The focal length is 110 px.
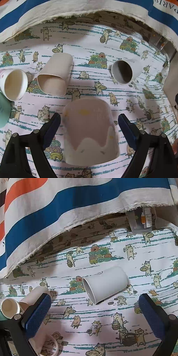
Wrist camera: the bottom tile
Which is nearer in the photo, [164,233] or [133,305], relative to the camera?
[133,305]

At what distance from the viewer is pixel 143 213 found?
9.95 inches

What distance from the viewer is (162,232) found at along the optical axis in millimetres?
274

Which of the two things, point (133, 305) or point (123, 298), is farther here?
point (123, 298)

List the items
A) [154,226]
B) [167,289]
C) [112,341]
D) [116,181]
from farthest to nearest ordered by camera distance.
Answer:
1. [154,226]
2. [167,289]
3. [116,181]
4. [112,341]

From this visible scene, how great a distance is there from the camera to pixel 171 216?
267 mm

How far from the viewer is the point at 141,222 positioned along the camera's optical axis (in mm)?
270

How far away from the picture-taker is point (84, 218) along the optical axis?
0.868 feet

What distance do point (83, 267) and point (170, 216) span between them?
1.221 ft

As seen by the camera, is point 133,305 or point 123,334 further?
point 133,305

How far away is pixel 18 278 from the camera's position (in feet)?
1.428

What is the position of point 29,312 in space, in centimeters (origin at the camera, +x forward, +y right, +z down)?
(7.7, -5.1, 4.0)

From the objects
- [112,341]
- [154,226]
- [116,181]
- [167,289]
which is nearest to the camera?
[112,341]

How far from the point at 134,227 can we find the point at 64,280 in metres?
0.306

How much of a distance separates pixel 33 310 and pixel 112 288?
0.222 m

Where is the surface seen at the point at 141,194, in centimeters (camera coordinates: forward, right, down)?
(19.9, 12.9, -18.2)

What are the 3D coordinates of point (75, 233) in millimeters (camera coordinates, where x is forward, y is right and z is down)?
(478, -65, -155)

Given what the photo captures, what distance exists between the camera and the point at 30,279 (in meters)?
0.423

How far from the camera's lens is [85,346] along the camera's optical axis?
0.562 feet

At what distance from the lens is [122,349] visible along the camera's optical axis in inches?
5.64

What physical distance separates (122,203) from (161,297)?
11.05 inches

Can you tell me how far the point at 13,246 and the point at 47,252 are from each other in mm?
187
